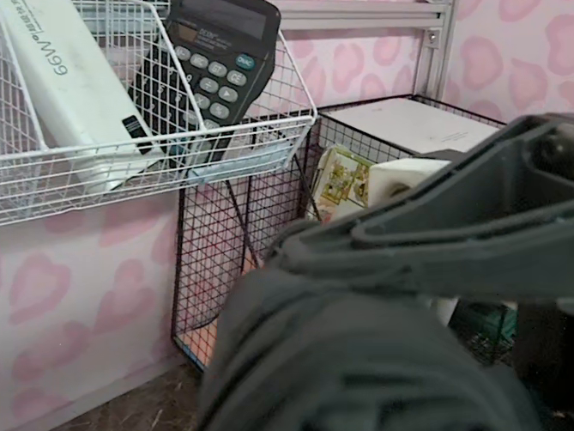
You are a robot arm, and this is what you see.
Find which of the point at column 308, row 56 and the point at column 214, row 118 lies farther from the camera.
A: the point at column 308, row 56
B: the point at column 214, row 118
A
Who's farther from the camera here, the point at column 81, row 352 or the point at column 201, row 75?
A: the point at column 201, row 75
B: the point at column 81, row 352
B
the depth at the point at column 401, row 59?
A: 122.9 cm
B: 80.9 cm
B
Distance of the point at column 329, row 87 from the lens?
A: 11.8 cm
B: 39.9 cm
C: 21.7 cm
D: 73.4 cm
D
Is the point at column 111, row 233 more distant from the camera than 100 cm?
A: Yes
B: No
B
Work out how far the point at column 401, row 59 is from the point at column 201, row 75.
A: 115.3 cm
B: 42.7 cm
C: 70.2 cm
B
